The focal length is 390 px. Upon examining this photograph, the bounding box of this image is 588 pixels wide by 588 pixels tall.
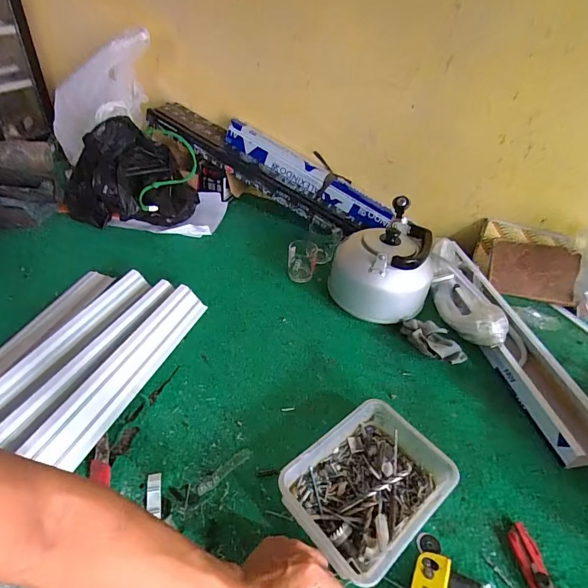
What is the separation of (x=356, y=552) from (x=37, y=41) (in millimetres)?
1666

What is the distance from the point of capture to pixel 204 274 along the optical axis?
0.92 m

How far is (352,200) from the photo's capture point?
3.514 feet

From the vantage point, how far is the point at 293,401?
0.68 metres

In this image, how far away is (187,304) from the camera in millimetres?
809

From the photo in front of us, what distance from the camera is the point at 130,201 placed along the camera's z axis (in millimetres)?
937

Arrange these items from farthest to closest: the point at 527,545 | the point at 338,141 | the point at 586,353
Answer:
the point at 338,141 > the point at 586,353 > the point at 527,545

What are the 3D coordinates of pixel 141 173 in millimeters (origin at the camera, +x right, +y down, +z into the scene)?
(-389, -307, 990)

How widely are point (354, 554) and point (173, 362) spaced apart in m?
0.42

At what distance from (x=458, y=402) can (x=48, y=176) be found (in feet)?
3.58

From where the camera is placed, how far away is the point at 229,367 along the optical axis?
2.373ft

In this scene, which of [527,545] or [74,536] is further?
[527,545]

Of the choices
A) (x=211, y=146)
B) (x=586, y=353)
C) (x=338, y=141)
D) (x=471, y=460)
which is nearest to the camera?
(x=471, y=460)

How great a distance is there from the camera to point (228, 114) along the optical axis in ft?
3.93

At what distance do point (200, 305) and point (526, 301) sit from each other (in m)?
0.78

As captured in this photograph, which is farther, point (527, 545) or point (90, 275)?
point (90, 275)

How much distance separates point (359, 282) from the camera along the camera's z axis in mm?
802

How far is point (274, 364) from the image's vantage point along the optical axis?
0.74 meters

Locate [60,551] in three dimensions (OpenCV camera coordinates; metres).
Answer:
(-0.180, 0.199, 0.299)

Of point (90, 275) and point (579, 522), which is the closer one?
point (579, 522)

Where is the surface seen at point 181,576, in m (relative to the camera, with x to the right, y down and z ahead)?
(-0.105, 0.262, 0.361)

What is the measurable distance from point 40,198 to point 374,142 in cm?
89.7

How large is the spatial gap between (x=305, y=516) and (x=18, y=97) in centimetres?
134.9
